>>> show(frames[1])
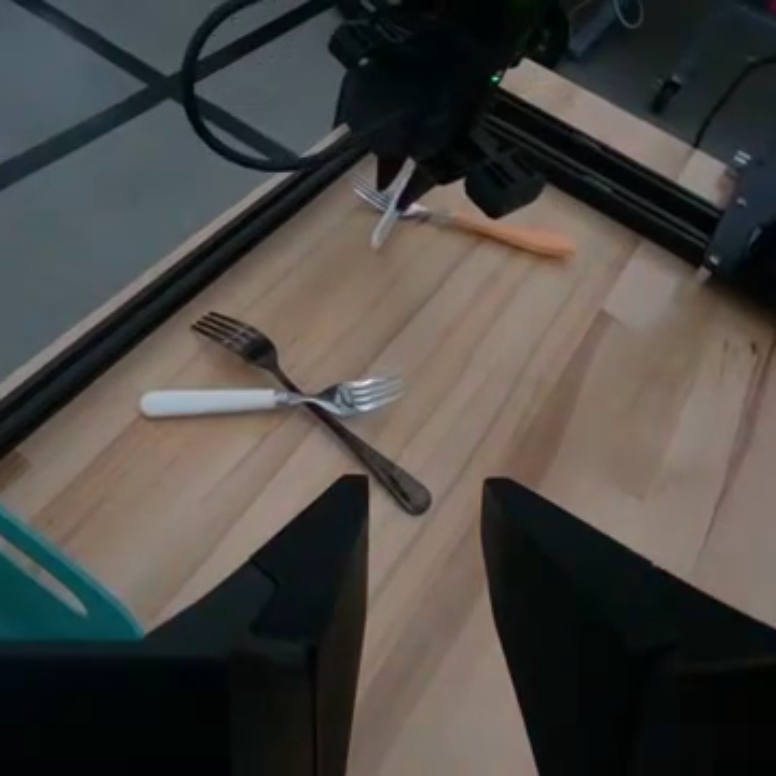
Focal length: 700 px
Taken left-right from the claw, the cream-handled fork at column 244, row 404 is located 4 inches to the left.
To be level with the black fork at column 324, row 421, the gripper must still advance 13 inches.
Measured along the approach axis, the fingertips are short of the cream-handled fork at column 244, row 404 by 13 inches.
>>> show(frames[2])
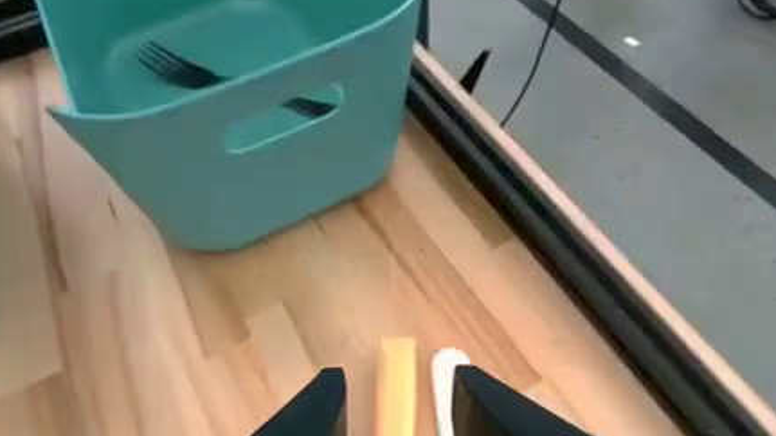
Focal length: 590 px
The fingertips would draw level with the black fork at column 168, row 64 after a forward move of 14 inches.
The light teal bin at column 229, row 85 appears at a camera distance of 9 inches.
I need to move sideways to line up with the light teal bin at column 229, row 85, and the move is 2 inches to the left.
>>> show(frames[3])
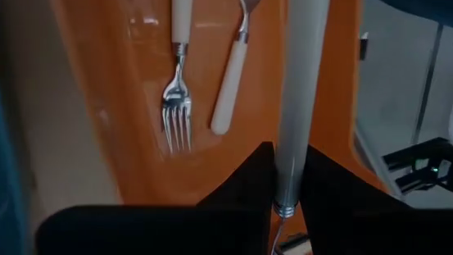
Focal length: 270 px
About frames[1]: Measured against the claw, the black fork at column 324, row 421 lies left.
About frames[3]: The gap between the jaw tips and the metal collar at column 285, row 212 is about 1 inch.
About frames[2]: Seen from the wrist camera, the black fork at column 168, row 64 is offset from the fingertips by 6 inches to the left.
